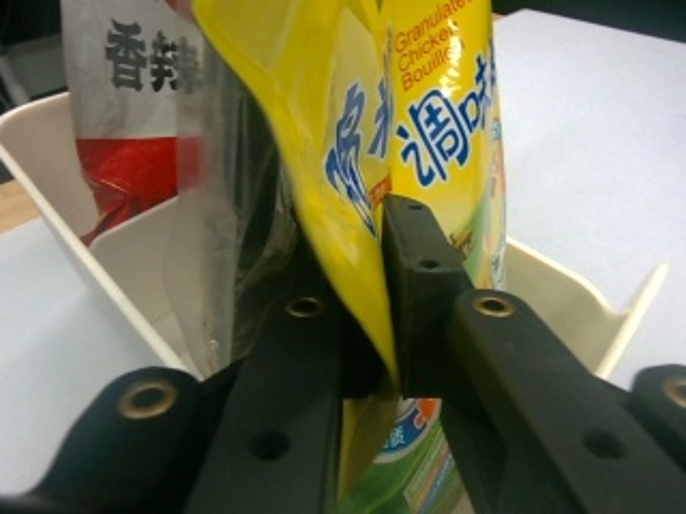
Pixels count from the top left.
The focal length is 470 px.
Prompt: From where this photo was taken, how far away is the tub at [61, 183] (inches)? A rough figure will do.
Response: ~8 in.

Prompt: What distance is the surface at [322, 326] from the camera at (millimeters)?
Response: ~74 mm.

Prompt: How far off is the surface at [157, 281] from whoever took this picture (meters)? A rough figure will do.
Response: ~0.20 m.

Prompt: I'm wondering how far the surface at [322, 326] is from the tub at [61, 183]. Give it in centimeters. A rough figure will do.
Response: ~19 cm.

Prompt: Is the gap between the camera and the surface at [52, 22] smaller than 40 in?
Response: Nope.

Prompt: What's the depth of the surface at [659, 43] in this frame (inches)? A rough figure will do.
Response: ~21 in.

